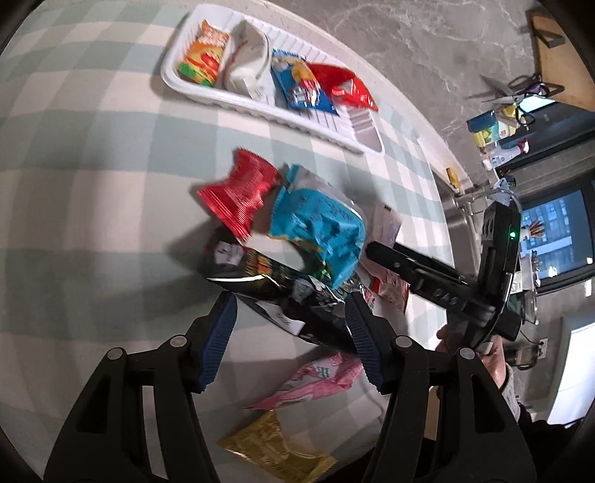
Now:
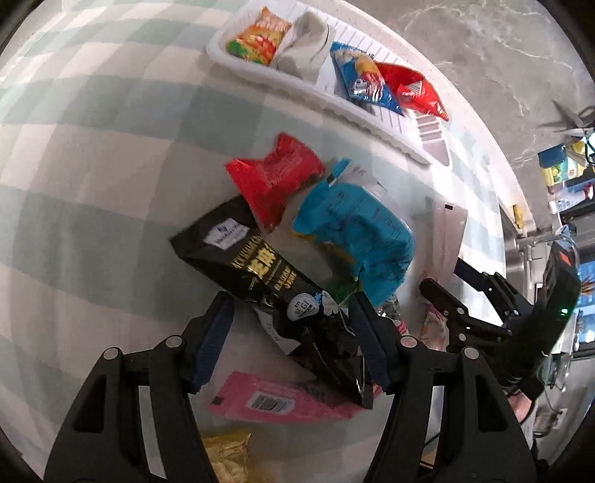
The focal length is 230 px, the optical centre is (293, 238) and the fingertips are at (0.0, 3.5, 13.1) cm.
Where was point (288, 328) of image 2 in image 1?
[292, 313]
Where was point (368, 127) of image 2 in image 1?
[308, 130]
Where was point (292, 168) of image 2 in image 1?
[255, 183]
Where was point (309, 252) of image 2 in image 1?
[283, 249]
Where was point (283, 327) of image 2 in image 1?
[289, 312]
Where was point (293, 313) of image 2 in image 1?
[297, 296]
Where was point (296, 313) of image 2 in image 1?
[299, 295]
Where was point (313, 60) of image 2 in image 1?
[259, 78]
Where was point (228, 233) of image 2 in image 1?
[230, 252]
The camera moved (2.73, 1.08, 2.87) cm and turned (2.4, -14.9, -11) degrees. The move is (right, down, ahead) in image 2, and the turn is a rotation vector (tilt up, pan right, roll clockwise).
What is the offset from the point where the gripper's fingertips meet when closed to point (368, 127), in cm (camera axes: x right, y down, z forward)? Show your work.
Same point in image 1: (308, 130)
Lens distortion: too large to triangulate
Depth ~ 21.6 cm
Right of the camera ~ 8.0 cm
Down from the camera ~ -12.0 cm
Offset = (right, down, depth) - fingertips = (8.0, -12.0, 21.6) - (0.0, 3.5, 13.1) = (8.0, -15.5, 8.5) cm
If I closed now, would that point be between the fingertips? no
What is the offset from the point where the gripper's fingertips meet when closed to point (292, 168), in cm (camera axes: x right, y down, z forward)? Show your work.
Same point in image 1: (255, 183)
Lens distortion: small
Without the rotation = (255, 183) rotated by (-2.4, 14.9, 11) degrees = (325, 193)
Shift in x = 325 - 292 = 33 px
Pixels from centre = 325 - 293 = 32 px
Depth = (focal length * move right - pixels from centre * move ahead) / shift = (230 * 2.73 - 32 * 2.87) / 33 = (627.9 - 91.84) / 33 = 536.06 / 33 = 16.2 cm
Right of the camera ~ -0.1 cm
Down from the camera ~ -5.1 cm
Offset = (right, down, depth) - fingertips = (-0.1, -5.1, 16.2) - (0.0, 3.5, 13.1) = (-0.1, -8.6, 3.1) cm
If I closed now, would that point be between the fingertips? no
